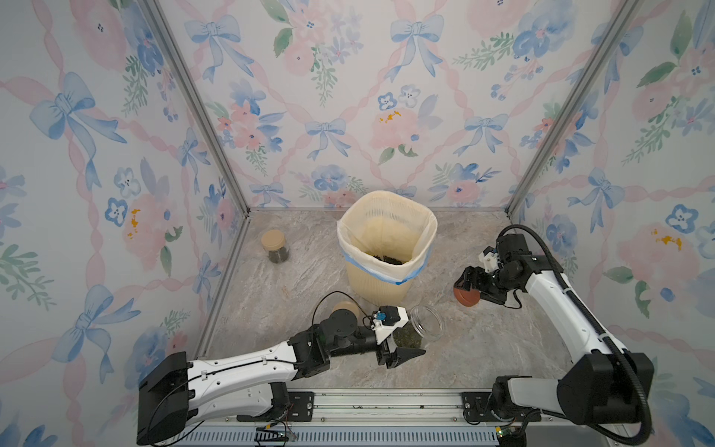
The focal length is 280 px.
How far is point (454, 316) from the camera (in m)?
0.93
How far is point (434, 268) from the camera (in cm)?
104.3
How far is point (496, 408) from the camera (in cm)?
69.6
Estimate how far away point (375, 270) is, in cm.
74.3
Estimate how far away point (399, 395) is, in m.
0.79
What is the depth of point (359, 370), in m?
0.82
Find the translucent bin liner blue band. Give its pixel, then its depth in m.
(387, 240), 0.997 m
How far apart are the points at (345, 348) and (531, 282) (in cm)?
39.8
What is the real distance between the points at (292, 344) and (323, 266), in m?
0.51
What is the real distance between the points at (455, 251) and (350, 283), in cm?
44.1
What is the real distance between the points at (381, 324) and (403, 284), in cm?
20.4
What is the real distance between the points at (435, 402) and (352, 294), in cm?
57.4
